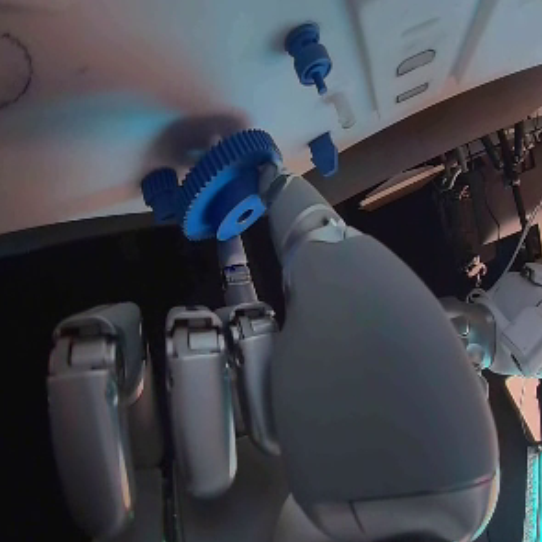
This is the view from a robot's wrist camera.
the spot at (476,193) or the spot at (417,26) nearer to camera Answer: spot at (417,26)
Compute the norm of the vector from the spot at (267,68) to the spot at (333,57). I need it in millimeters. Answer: 32
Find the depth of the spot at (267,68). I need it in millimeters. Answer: 92
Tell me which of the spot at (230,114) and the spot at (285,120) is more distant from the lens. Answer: spot at (285,120)
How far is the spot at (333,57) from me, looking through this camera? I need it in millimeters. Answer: 97
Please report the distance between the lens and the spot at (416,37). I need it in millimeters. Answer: 81
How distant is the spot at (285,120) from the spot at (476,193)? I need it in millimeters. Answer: 1496
